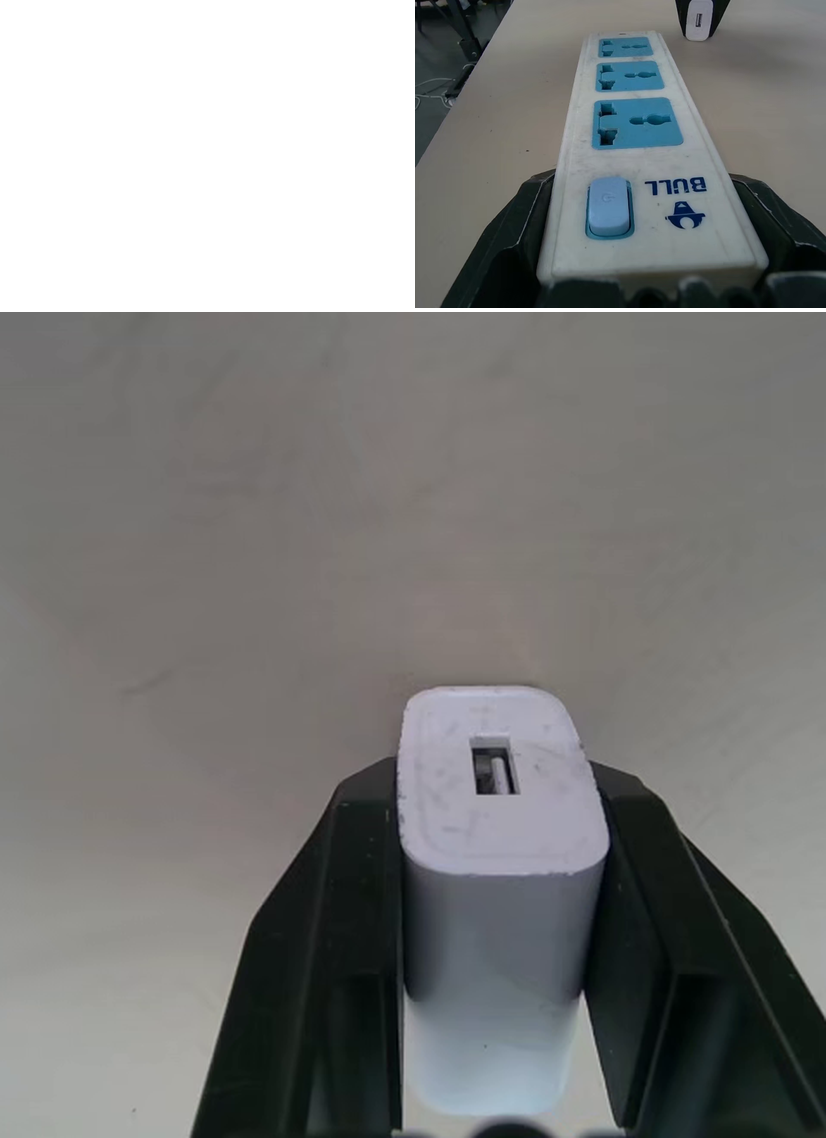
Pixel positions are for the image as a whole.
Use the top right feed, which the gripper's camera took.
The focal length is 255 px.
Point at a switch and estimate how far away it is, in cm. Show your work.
Position in the image: (608, 207)
Edge pixels: (605, 177), (610, 235)
Apparent size = sqrt((610 - 605)**2 + (235 - 177)**2) = 58 px
Actual size ~ 1.6 cm
Depth = focal length * actual size / apparent size = 255 * 1.6 / 58 = 7.0 cm
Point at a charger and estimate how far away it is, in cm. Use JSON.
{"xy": [697, 18], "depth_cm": 23.1}
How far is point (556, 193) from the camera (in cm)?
7.3
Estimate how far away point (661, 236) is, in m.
0.063
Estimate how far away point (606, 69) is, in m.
0.139
